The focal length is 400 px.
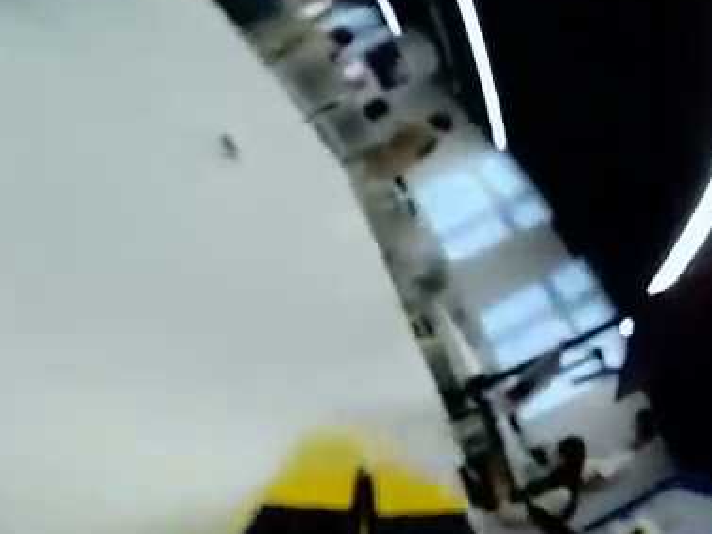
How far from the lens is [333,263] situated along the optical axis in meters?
0.632

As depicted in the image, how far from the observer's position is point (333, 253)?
65.7cm

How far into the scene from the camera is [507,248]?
457.7 centimetres

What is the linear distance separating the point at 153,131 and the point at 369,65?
3382 mm

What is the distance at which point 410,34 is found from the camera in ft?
17.017

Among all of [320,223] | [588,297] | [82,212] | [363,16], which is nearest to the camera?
[82,212]

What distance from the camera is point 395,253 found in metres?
4.814

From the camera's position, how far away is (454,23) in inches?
177.23

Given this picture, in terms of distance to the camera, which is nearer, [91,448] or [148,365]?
[91,448]

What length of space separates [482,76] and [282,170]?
4.404 metres

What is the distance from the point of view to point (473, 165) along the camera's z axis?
16.805 ft

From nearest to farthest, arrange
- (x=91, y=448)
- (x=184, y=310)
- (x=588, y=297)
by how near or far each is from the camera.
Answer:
(x=91, y=448), (x=184, y=310), (x=588, y=297)

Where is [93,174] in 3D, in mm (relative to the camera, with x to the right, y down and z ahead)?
(-168, -60, 208)

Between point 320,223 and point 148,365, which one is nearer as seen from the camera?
point 148,365

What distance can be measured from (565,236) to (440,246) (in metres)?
1.585

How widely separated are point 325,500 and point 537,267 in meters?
4.800

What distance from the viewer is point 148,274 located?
22.4cm

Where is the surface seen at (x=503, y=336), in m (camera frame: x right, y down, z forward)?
(1.663, 0.784, 4.217)

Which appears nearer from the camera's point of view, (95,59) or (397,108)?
(95,59)

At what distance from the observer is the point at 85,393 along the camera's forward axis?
142mm

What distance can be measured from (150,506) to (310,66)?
2.620 metres

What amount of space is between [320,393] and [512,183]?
5096mm

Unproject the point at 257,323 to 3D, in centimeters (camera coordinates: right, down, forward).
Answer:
(-8.2, 4.7, 32.3)
